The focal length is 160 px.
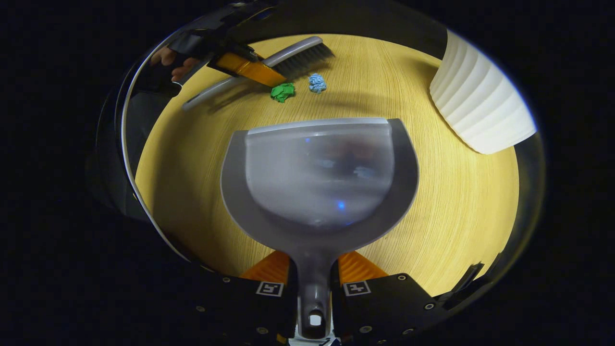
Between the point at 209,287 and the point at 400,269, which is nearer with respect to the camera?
the point at 209,287

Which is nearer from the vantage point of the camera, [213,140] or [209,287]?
[209,287]

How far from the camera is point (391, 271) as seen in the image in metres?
0.126

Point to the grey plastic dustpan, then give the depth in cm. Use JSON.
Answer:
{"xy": [319, 173], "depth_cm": 15.8}

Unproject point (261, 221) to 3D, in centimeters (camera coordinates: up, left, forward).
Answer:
(-3.7, 4.2, 14.7)

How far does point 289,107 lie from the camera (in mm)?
173

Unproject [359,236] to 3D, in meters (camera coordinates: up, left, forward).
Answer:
(-0.046, -0.048, 0.124)

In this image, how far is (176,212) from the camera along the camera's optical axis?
0.190 metres

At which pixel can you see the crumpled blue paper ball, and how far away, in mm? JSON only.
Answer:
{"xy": [317, 82], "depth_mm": 152}

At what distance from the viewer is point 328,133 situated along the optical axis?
158 millimetres

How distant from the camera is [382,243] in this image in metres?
0.134

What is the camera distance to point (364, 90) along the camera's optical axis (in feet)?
0.523

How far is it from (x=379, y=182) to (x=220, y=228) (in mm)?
191

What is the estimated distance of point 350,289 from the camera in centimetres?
6.5

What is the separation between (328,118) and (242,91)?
15.9 centimetres

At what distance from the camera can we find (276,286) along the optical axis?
6.9cm

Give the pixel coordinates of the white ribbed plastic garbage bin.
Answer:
(481, 110)

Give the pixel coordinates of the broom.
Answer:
(288, 60)

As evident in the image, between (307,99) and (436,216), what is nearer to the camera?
(436,216)

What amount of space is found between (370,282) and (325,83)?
0.242 metres

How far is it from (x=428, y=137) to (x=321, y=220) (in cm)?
16.9

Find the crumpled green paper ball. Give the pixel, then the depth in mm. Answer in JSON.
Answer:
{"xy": [282, 92], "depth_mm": 162}
